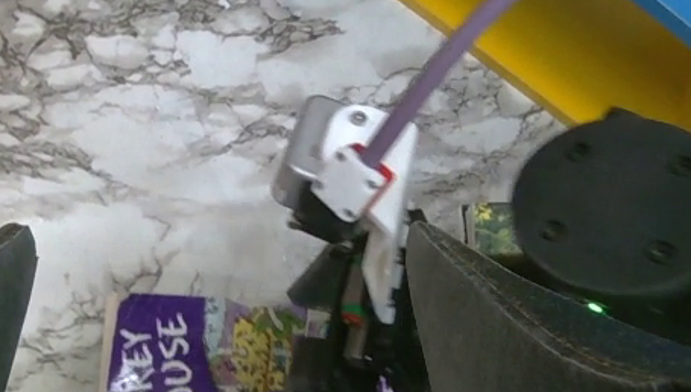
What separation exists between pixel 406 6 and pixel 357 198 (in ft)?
1.072

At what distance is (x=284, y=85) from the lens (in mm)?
452

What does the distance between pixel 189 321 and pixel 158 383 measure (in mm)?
36

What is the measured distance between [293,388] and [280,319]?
0.435ft

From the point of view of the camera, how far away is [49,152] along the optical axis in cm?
37.5

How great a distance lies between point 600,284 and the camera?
0.606 feet

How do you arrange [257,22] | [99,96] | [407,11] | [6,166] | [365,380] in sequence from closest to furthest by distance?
1. [365,380]
2. [6,166]
3. [99,96]
4. [257,22]
5. [407,11]

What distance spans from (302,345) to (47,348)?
18.7cm

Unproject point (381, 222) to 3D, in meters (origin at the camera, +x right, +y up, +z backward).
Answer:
(0.012, -0.009, -0.234)

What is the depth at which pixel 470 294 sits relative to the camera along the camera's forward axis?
0.114 metres

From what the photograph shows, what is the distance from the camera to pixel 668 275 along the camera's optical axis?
7.09 inches

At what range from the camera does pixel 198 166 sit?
416 millimetres

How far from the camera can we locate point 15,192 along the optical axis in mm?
363

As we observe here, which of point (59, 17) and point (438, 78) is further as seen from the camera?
point (59, 17)

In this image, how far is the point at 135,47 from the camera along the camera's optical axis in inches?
16.05

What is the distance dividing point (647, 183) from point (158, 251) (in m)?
0.286

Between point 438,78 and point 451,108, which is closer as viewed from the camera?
point 438,78

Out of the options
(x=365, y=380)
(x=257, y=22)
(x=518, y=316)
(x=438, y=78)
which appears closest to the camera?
(x=518, y=316)

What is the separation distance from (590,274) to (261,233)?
270 mm

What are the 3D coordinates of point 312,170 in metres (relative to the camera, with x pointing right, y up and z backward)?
(-0.012, 0.009, -0.225)

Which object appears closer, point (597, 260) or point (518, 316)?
point (518, 316)

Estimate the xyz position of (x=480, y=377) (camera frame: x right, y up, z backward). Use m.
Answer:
(0.021, -0.029, -0.110)

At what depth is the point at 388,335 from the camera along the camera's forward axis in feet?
0.856
